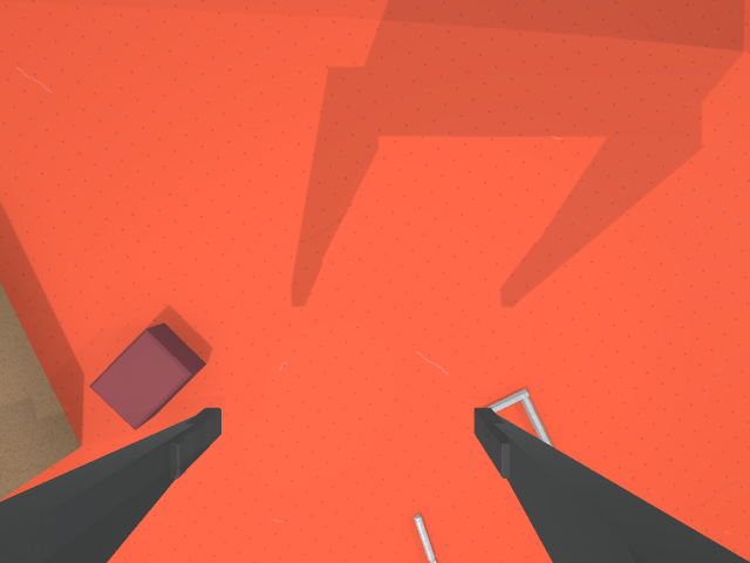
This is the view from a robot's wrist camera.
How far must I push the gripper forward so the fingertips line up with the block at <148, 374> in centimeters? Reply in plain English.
That'd be 5.6 centimetres.

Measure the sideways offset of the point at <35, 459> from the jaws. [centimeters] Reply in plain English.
That's 15.8 centimetres to the left.

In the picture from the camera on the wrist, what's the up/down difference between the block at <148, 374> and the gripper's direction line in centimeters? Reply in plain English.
Moving 0.4 centimetres up aligns it.

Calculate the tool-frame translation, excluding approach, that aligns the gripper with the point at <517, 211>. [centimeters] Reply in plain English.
Go 8.7 centimetres to the right and 8.9 centimetres up.

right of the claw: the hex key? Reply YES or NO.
YES.

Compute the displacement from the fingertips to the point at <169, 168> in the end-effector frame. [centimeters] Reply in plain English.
Roughly 10.0 centimetres to the left, 11.2 centimetres up and 7.2 centimetres forward.

